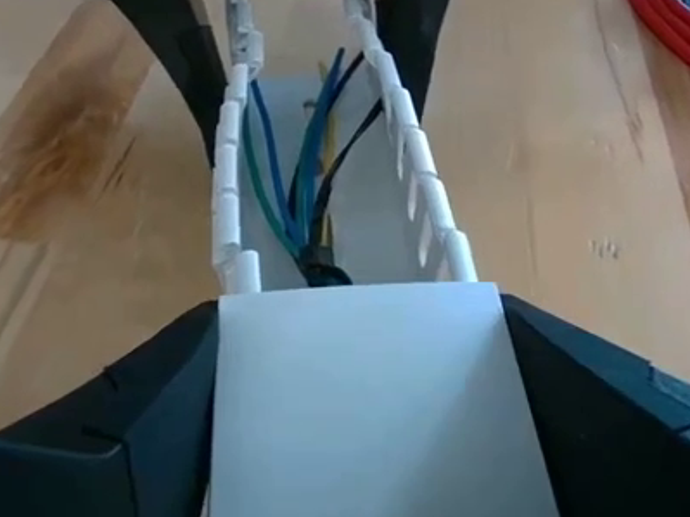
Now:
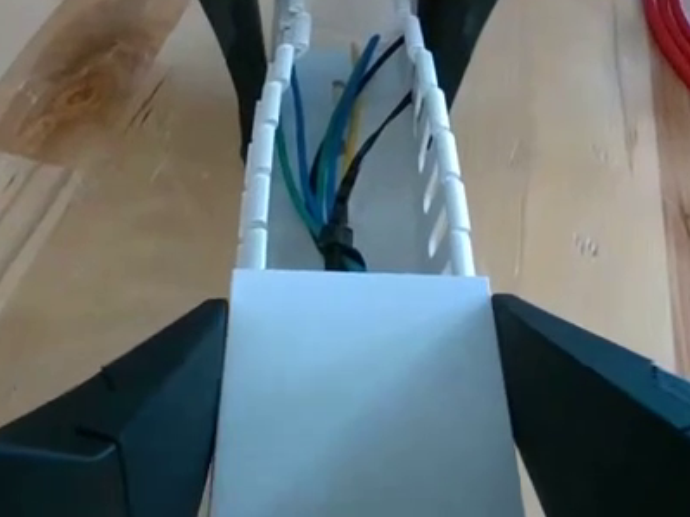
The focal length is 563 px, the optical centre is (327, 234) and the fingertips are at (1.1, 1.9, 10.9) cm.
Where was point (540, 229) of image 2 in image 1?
[550, 233]
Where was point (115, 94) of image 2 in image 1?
[87, 160]
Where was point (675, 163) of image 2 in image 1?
[687, 145]
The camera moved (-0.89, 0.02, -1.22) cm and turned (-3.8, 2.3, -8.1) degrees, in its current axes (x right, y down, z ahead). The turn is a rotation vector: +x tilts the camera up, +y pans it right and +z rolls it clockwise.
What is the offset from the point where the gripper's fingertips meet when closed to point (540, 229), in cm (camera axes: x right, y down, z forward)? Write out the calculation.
Same point in image 1: (550, 233)
Lens distortion: small
Corrected for the turn = (550, 233) rotated by (3.8, -2.3, 8.1) degrees = (525, 225)
Parallax in x = 525 - 540 = -15 px
Pixels from centre = 525 - 327 = 198 px
Depth = (focal length · move right - pixels from centre · move ahead) / parallax = (563 · (-0.89) - 198 · (-1.22)) / (-15) = (-501.07 - (-241.56)) / (-15) = -259.51 / (-15) = 17.3 cm
Right of the camera = (x - centre x) · depth / focal length = (540 - 327) · 17.3 / 563 = 6.5 cm
Down from the camera = (y - centre y) · depth / focal length = (229 - 234) · 17.3 / 563 = -0.2 cm
Offset = (right, down, depth) - fingertips = (6.5, -0.2, 17.3) - (1.1, 1.9, 10.9) = (5.4, -2.1, 6.4) cm
Would closing now pinch that exact spot? no
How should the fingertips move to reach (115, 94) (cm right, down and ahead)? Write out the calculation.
Same point in image 1: (87, 160)
Lens distortion: small
Corrected for the turn = (87, 160) rotated by (3.8, -2.3, 8.1) degrees = (73, 84)
Parallax in x = 73 - 115 = -42 px
Pixels from centre = 73 - 327 = -254 px
Depth = (focal length · move right - pixels from centre · move ahead) / parallax = (563 · (-0.89) - (-254) · (-1.22)) / (-42) = (-501.07 - 309.88) / (-42) = -810.95 / (-42) = 19.3 cm
Right of the camera = (x - centre x) · depth / focal length = (115 - 327) · 19.3 / 563 = -7.3 cm
Down from the camera = (y - centre y) · depth / focal length = (94 - 234) · 19.3 / 563 = -4.8 cm
Offset = (right, down, depth) - fingertips = (-7.3, -4.8, 19.3) - (1.1, 1.9, 10.9) = (-8.4, -6.7, 8.4) cm
Would closing now pinch that exact spot? no
